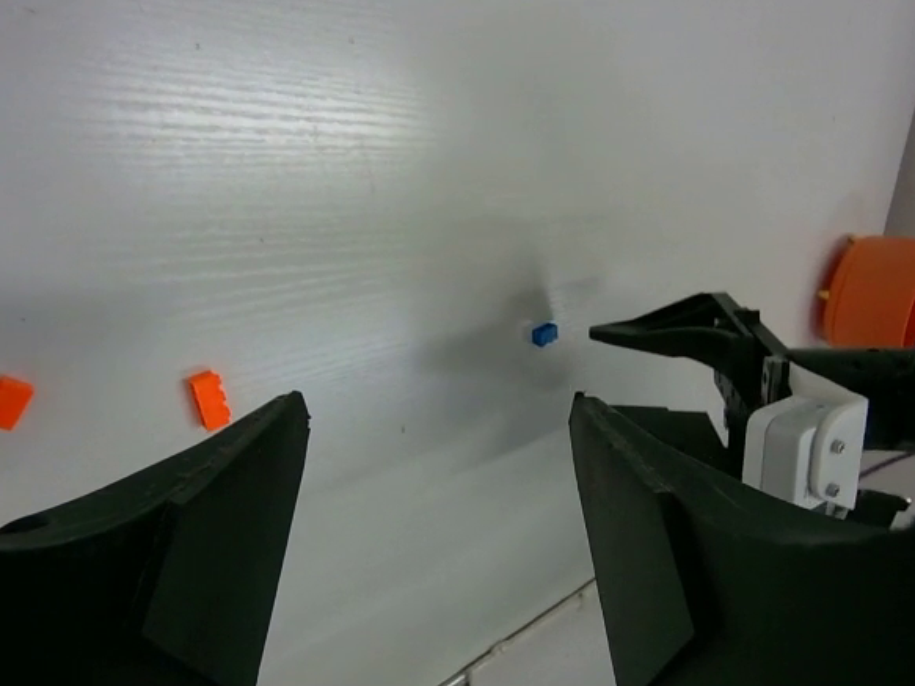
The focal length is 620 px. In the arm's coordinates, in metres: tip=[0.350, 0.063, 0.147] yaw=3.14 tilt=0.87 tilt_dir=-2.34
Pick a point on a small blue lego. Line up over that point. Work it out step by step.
Small blue lego: pixel (543, 333)
Going straight down, the gripper lands at: (226, 304)
Gap right in the picture ~ 0.194 m
Gap up in the picture ~ -0.051 m
Picture right, in the arm's axes = (cos(yaw), sin(yaw)) = (cos(3.14), sin(3.14)) = (-1.000, 0.002)
Picture up, in the arm's axes = (-sin(yaw), cos(yaw)) = (-0.002, -1.000)
Move = gap right * picture right + gap up * picture up = 0.194 * (-1.000, 0.002) + (-0.051) * (-0.002, -1.000) = (-0.194, 0.051) m
Goal = tip + move = (0.350, 0.063) + (-0.194, 0.051) = (0.156, 0.114) m
Distance to move = sqrt((-0.194)**2 + 0.051**2) = 0.201 m
Lined up already (within 0.02 m)? 0.201 >= 0.02, so no
